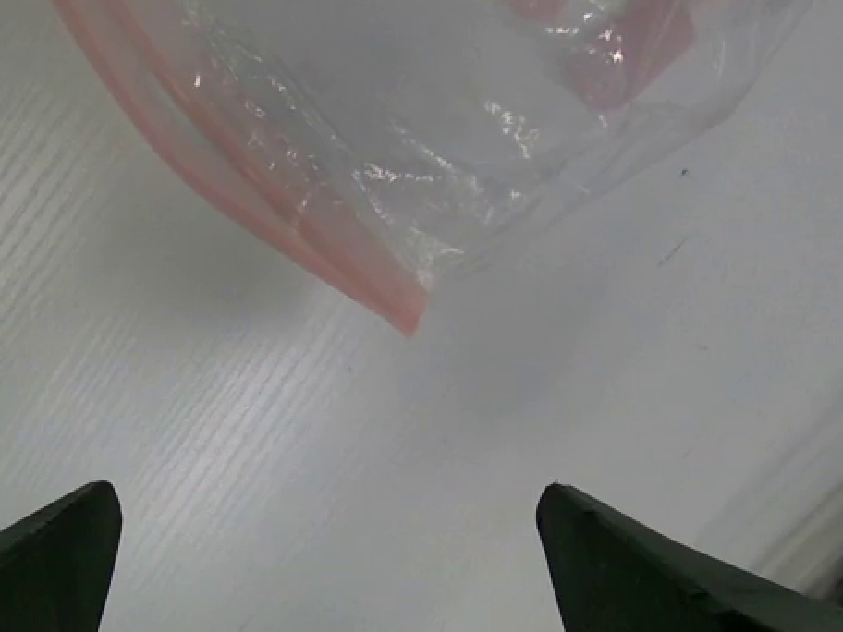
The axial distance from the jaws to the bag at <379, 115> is 6.3 inches.
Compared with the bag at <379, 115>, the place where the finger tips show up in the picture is lower.
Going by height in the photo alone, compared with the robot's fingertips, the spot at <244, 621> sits lower.
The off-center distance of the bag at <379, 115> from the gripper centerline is 0.5 inches to the right.
